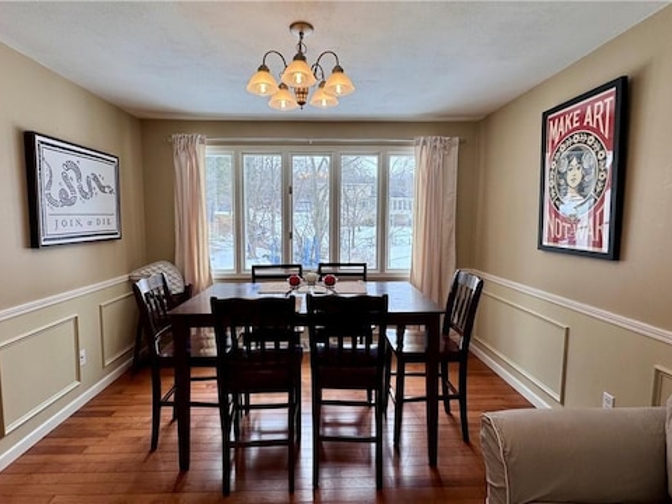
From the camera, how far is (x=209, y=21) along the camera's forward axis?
1989 millimetres

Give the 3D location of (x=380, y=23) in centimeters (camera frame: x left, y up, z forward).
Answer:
(-22, 116, 201)

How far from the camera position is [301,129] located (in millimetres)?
3984

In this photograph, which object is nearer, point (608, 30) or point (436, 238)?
point (608, 30)

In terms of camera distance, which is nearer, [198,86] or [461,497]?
[461,497]

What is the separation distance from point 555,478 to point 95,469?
227 cm

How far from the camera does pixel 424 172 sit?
13.0 feet

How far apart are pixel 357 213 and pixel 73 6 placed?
282cm

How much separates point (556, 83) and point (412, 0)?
4.85 feet

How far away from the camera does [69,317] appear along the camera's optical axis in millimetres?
2773

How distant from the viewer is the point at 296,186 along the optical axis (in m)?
4.08

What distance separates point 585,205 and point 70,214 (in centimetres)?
336

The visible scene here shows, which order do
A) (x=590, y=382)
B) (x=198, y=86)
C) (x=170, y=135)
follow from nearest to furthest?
(x=590, y=382) < (x=198, y=86) < (x=170, y=135)

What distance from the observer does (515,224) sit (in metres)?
3.26

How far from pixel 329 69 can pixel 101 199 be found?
2.06 meters

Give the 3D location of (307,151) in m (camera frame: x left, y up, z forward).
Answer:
(0.29, 1.02, 4.04)

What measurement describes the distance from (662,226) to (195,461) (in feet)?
8.89

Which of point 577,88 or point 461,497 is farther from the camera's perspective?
point 577,88

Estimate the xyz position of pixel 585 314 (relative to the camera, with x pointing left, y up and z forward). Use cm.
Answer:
(-149, -37, 240)

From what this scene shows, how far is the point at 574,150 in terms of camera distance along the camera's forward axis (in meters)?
2.46

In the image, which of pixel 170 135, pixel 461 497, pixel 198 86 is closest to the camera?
pixel 461 497

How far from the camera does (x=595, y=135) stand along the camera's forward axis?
229 cm

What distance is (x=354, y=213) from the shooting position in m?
4.13
